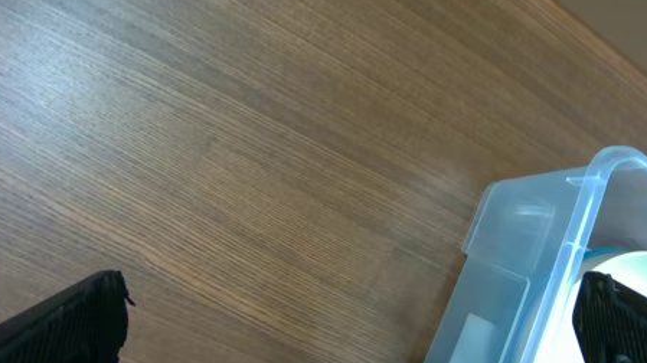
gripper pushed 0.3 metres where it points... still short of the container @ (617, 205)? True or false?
false
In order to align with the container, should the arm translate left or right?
right
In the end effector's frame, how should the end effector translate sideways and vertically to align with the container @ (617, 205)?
0.190 metres to the right; 0.125 metres down
